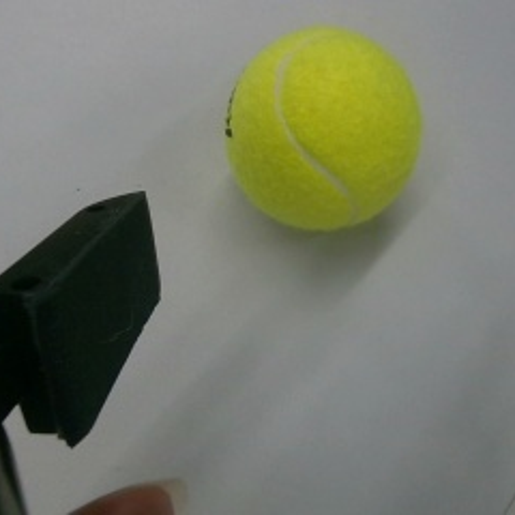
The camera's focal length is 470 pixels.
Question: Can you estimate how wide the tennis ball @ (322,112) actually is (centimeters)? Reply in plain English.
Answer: About 6.1 cm.

